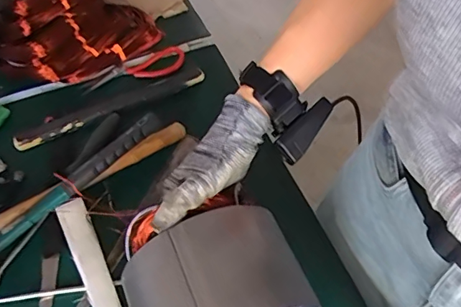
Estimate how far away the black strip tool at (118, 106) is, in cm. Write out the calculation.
Edge pixels: (14, 146), (202, 71)
Real size across the line of sight ≈ 27.6 cm
Size in pixels = √((202 − 14)² + (146 − 71)²) = 202 px
Focal length ≈ 490 px
Depth = focal length × real size ÷ size in pixels = 490 × 27.6 ÷ 202 = 67.0 cm
